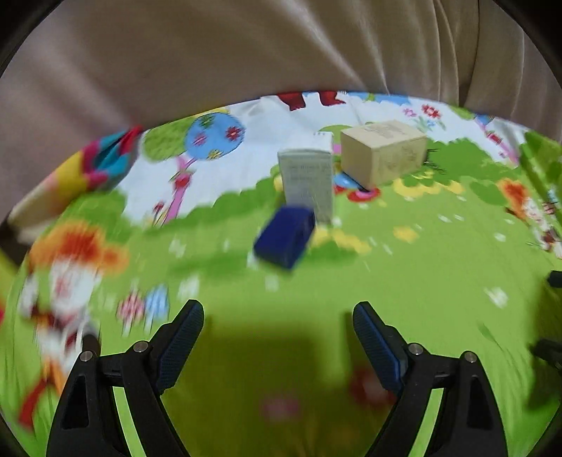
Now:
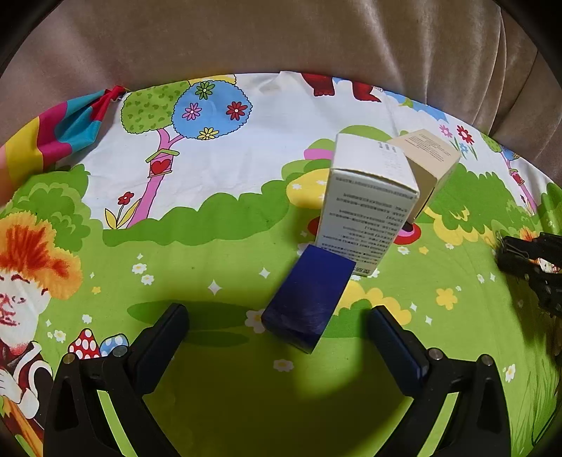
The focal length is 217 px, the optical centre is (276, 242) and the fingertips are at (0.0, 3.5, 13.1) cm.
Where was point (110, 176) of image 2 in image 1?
[144, 193]
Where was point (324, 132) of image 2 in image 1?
[301, 137]
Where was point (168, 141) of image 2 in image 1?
[185, 163]
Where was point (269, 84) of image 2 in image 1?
[254, 109]
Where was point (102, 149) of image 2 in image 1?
[134, 174]
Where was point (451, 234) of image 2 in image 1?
[410, 190]
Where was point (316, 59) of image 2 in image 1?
[286, 81]
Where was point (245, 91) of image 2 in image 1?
[237, 118]
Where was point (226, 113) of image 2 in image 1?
[226, 137]
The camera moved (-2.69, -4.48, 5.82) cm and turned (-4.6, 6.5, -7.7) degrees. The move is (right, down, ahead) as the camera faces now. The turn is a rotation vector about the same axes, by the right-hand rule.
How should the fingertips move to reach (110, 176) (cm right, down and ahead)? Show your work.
In image 1: (144, 193)
Lens distortion: too large to triangulate
Depth: about 17.5 cm
Right of the camera: about -17.9 cm
Down from the camera: about -7.1 cm
Offset = (right, down, depth) - fingertips = (-17.9, -7.1, 17.5) - (0.0, 3.5, 13.1) = (-17.9, -10.6, 4.4) cm
Is that point where the fingertips would close? no
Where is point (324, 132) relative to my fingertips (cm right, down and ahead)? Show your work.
In image 1: (301, 137)
Lens distortion: large, but it mostly cancels out here
Without the rotation = (301, 137) rotated by (4.6, -6.5, 7.7) degrees = (292, 119)
Parallax in x = 292 - 324 = -32 px
Pixels from centre = 292 - 276 = 16 px
Depth = (focal length * move right - pixels from centre * move ahead) / parallax = (217 * (-2.69) - 16 * 5.82) / (-32) = (-583.73 - 93.12) / (-32) = -676.85 / (-32) = 21.2 cm
Right of the camera: about 5.2 cm
Down from the camera: about -12.2 cm
Offset = (right, down, depth) - fingertips = (5.2, -12.2, 21.2) - (0.0, 3.5, 13.1) = (5.2, -15.7, 8.1) cm
Is that point where the fingertips would close? no
